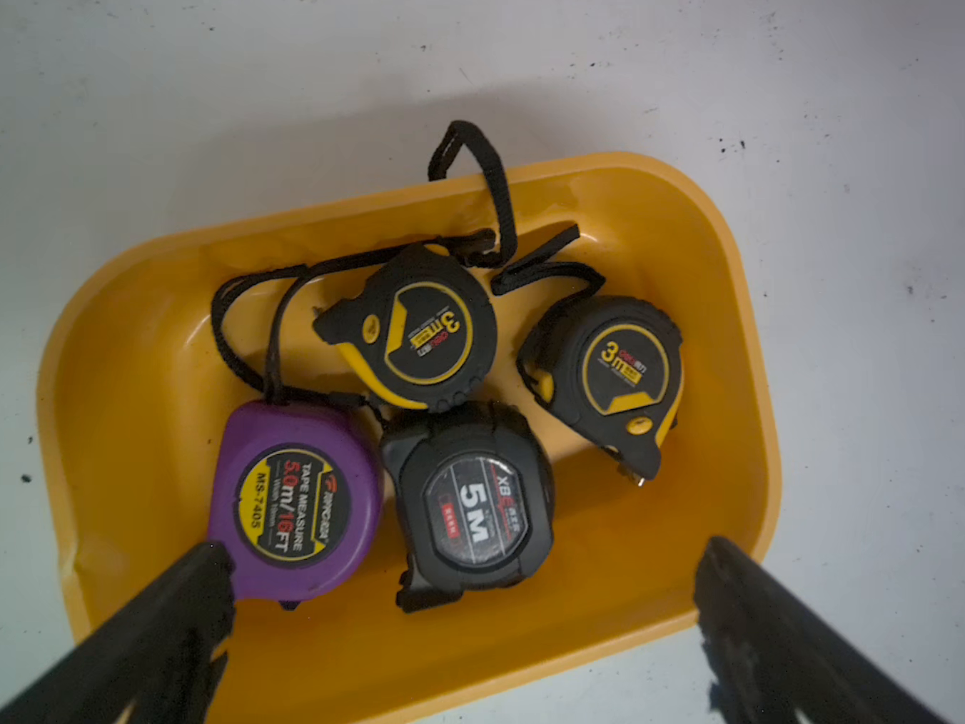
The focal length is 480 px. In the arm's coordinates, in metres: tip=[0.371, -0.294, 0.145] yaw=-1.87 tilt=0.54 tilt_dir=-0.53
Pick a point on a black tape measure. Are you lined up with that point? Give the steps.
Black tape measure: at (465, 461)
Where the gripper would land: (432, 443)
Error right in the picture ≈ 0.013 m
Error up in the picture ≈ -0.006 m
Picture right, in the arm's axes = (cos(yaw), sin(yaw)) = (cos(-1.87), sin(-1.87)) = (-0.295, -0.956)
Picture up, in the arm's axes = (-sin(yaw), cos(yaw)) = (0.956, -0.295)
Move = error right × picture right + error up × picture up = 0.013 × (-0.295, -0.956) + (-0.006) × (0.956, -0.295) = (-0.010, -0.011) m
Target = tip + move = (0.371, -0.294) + (-0.010, -0.011) = (0.361, -0.305) m
Length of the move = √((-0.010)² + (-0.011)²) = 0.015 m
Lined up (within 0.02 m)? 0.015 < 0.02, so yes
